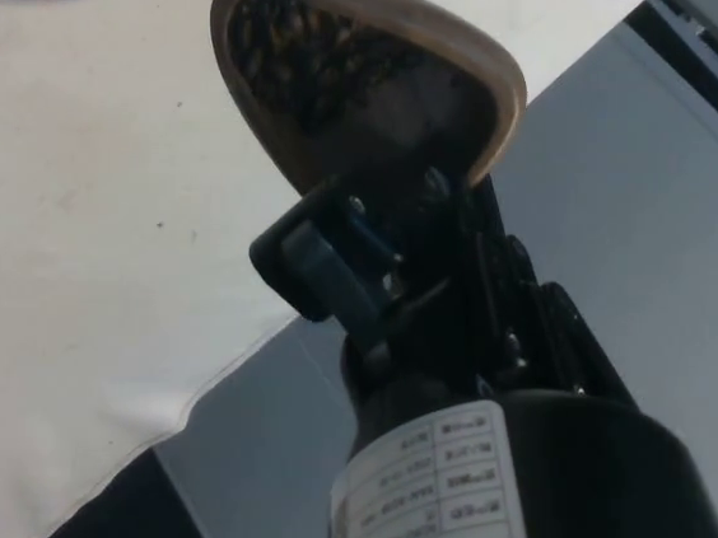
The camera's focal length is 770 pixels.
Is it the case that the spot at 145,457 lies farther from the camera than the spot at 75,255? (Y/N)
Y.
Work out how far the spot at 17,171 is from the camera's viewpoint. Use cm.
41.6
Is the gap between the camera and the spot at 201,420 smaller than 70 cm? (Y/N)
N.
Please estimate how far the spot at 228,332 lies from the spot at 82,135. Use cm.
36.7
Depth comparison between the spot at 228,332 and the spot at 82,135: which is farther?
spot at 228,332
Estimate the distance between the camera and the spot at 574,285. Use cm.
131.7
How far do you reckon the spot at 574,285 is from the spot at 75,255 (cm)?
97.8
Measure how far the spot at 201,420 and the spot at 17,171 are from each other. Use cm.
125.7
